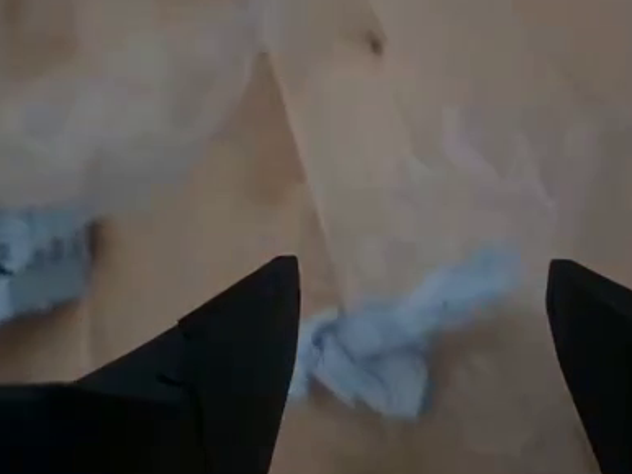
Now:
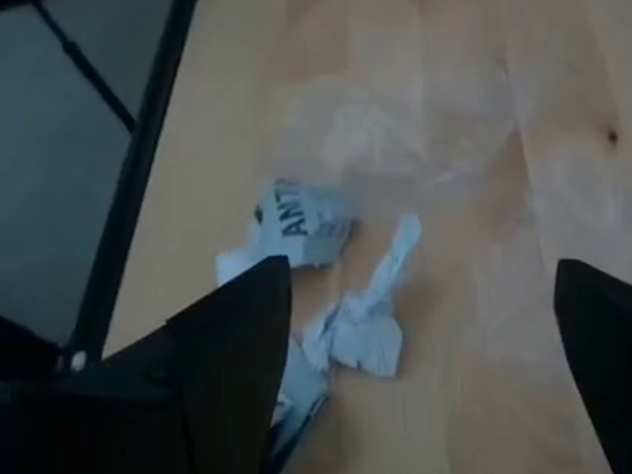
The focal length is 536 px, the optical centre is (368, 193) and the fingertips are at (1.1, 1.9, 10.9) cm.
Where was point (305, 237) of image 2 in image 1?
[10, 277]
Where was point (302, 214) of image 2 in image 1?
[2, 248]
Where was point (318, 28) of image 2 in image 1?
[42, 13]
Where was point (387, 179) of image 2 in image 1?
[123, 166]
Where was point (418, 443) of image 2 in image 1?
out of view
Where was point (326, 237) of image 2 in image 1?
[50, 264]
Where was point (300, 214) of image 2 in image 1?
out of view
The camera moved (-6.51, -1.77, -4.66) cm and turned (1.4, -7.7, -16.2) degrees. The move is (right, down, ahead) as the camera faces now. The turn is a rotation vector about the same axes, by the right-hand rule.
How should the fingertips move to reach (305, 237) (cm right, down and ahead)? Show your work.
Same point in image 1: (10, 277)
Lens distortion: small
With the camera's turn undone = (10, 277) rotated by (-1.4, 7.7, 16.2) degrees = (95, 197)
Shift in x = 95 - 305 = -210 px
Pixels from centre = 95 - 368 = -273 px
Depth = (focal length * move right - pixels from centre * move ahead) / shift = (536 * (-6.51) - (-273) * (-4.66)) / (-210) = (-3489.36 - 1272.18) / (-210) = -4761.54 / (-210) = 22.7 cm
Right of the camera = (x - centre x) * depth / focal length = (305 - 368) * 22.7 / 536 = -2.7 cm
Down from the camera = (y - centre y) * depth / focal length = (237 - 193) * 22.7 / 536 = 1.9 cm
Offset = (right, down, depth) - fingertips = (-2.7, 1.9, 22.7) - (1.1, 1.9, 10.9) = (-3.8, 0.0, 11.8) cm
Between the fingers? no
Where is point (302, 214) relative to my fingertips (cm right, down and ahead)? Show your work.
Same point in image 1: (2, 248)
Lens distortion: small
With the camera's turn undone = (2, 248) rotated by (-1.4, 7.7, 16.2) degrees = (96, 170)
Shift in x = 96 - 302 = -206 px
Pixels from centre = 96 - 368 = -272 px
Depth = (focal length * move right - pixels from centre * move ahead) / shift = (536 * (-6.51) - (-272) * (-4.66)) / (-206) = (-3489.36 - 1267.52) / (-206) = -4756.88 / (-206) = 23.1 cm
Right of the camera = (x - centre x) * depth / focal length = (302 - 368) * 23.1 / 536 = -2.8 cm
Down from the camera = (y - centre y) * depth / focal length = (214 - 193) * 23.1 / 536 = 0.9 cm
Offset = (right, down, depth) - fingertips = (-2.8, 0.9, 23.1) - (1.1, 1.9, 10.9) = (-3.9, -1.0, 12.2) cm
Between the fingers? no
